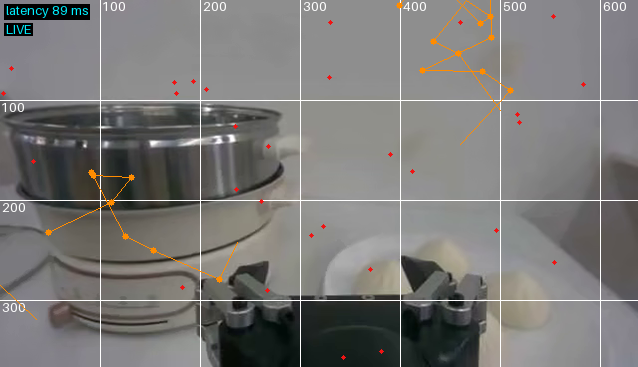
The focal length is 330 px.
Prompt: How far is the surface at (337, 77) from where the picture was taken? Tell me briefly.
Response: Maybe 27.1 inches.

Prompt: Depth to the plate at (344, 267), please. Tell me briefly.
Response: Roughly 17.9 inches.

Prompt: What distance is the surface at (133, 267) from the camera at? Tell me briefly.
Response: That's 12.4 inches.

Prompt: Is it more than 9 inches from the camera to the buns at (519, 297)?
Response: Yep

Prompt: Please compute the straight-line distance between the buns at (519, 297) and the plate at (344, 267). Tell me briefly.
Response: I'd say 8.4 inches.

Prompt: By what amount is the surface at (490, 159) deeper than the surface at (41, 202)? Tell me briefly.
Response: by 15.2 inches

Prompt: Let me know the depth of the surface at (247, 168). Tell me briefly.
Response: Estimated at 13.7 inches.

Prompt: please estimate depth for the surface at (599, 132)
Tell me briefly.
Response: About 24.9 inches from the camera.

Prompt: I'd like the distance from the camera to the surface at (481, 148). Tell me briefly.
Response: Approximately 26.6 inches.

